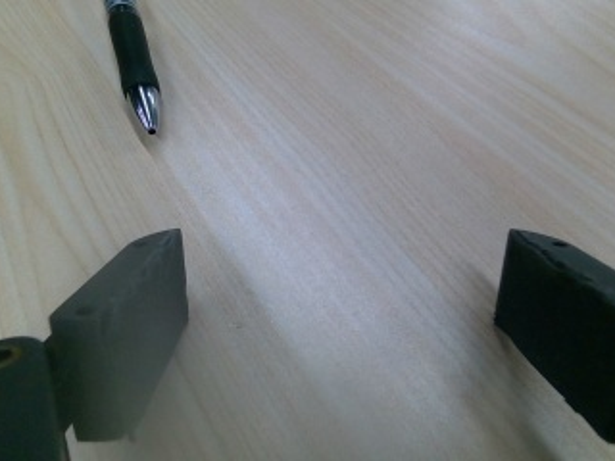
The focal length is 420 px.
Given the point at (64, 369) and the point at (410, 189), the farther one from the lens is the point at (410, 189).
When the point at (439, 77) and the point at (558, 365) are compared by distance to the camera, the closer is the point at (558, 365).
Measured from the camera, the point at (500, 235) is 11.4cm away.
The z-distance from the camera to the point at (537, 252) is 7.6cm.
